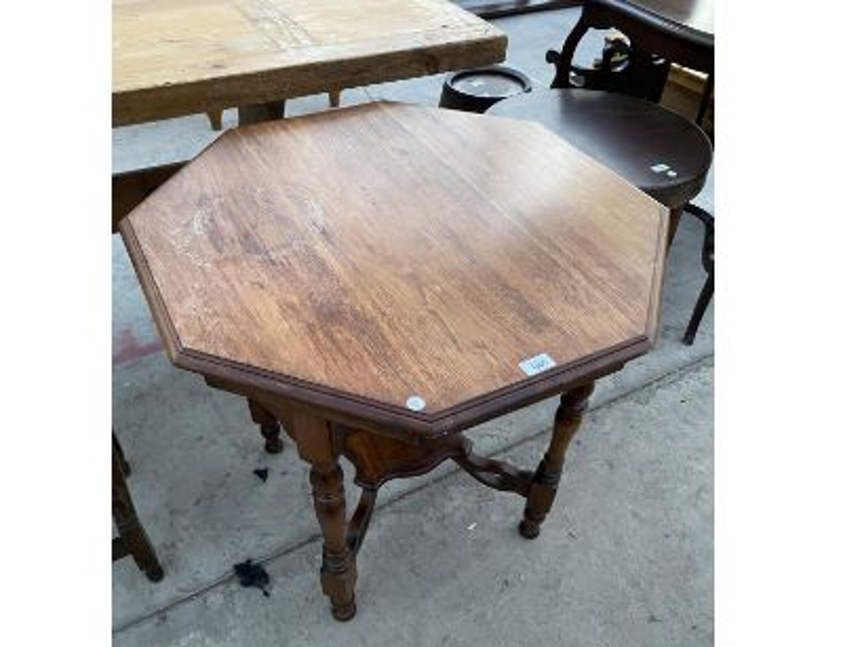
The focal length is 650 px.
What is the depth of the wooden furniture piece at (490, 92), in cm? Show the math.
Edges: (439, 98), (532, 84)
Real span ~ 35.5 cm
Span in the image = sqrt((532 - 439)**2 + (98 - 84)**2) = 94 px
Distance = focal length * real span / span in the image = 650 * 35.5 / 94 = 245.5 cm
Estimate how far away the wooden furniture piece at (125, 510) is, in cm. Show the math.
Edges: (112, 432), (161, 580)
Real span ~ 37.1 cm
Span in the image = sqrt((161 - 112)**2 + (580 - 432)**2) = 156 px
Distance = focal length * real span / span in the image = 650 * 37.1 / 156 = 154.6 cm
